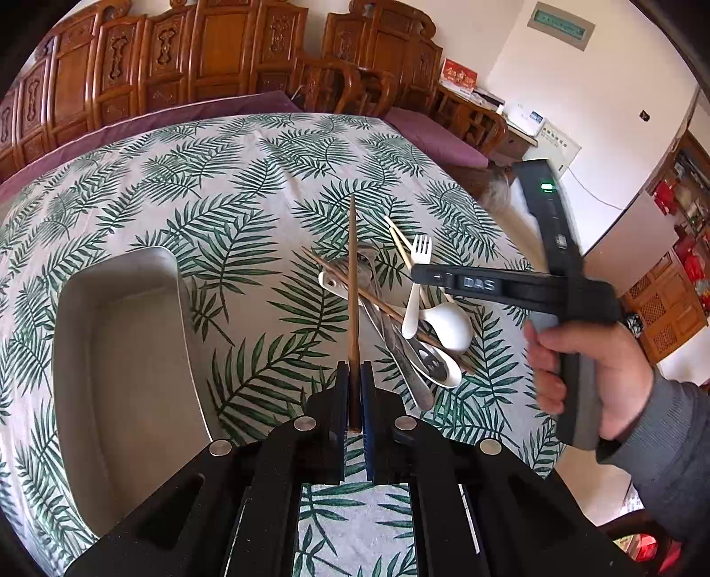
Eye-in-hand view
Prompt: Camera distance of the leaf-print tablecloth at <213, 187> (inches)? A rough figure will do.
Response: 12 inches.

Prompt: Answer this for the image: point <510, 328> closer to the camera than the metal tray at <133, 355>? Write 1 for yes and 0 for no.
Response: 0

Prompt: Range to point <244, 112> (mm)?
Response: 713 millimetres.

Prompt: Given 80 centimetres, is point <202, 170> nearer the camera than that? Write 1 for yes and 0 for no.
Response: 1

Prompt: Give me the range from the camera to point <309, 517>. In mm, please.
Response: 150 millimetres.

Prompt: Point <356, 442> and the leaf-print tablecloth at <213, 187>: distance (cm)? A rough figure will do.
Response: 34 centimetres.

